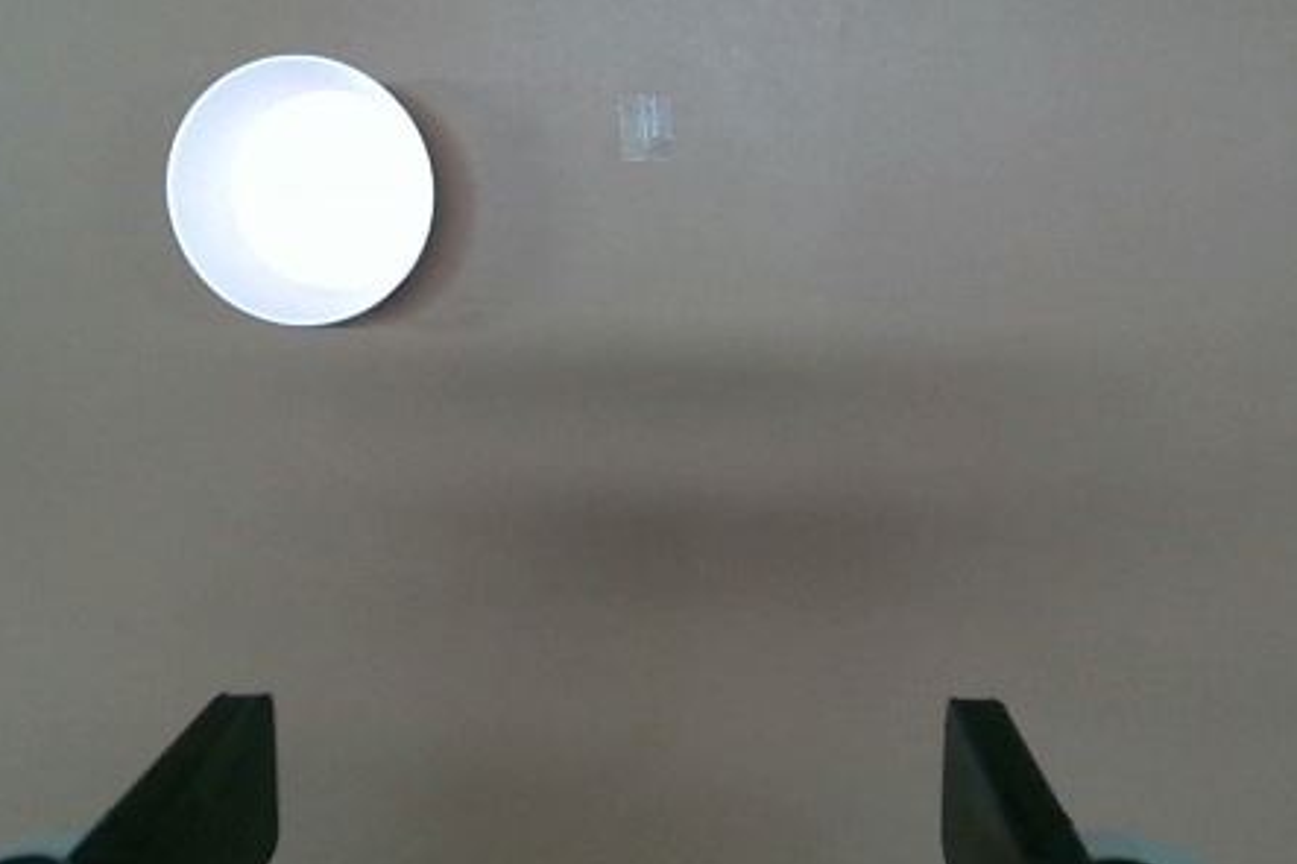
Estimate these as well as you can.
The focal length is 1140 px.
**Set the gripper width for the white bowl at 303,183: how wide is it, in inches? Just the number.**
4.6

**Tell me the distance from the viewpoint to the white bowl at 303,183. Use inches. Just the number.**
21.4

